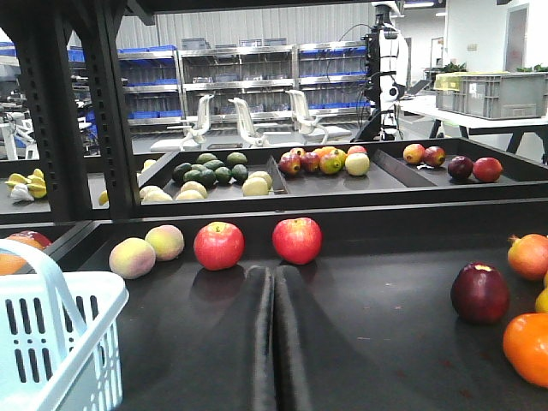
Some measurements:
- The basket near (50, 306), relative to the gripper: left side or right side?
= left
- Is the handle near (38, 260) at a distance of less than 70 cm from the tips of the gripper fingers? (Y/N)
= Y
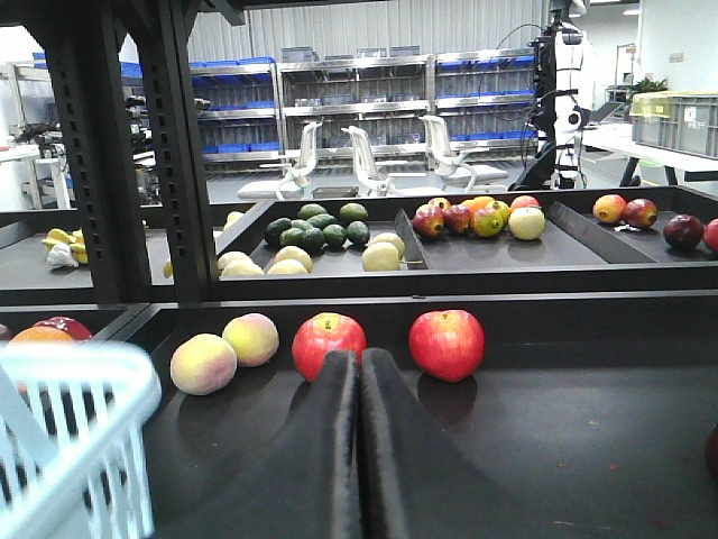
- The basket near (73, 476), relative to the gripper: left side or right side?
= left
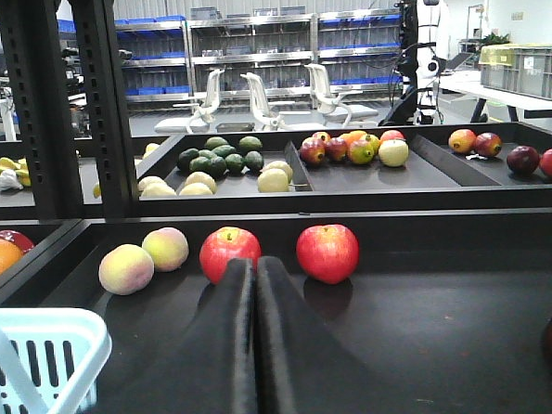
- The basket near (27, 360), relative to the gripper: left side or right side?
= left
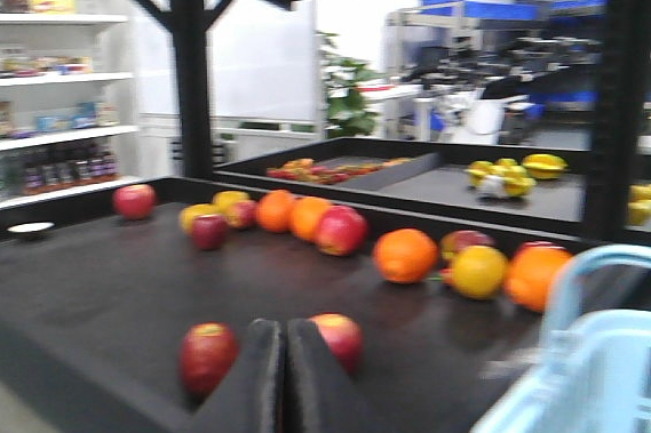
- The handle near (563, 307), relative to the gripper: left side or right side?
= right
